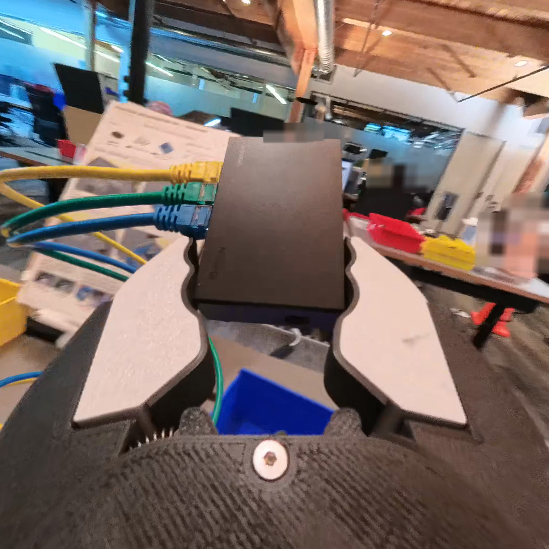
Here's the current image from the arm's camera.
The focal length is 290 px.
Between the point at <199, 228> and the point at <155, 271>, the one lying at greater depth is the point at <199, 228>.
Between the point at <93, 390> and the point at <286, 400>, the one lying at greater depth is the point at <286, 400>.
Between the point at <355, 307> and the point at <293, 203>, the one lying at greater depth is the point at <293, 203>.
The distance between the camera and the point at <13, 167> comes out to 3.765 meters.
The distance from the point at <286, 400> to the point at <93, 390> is 0.500 meters.
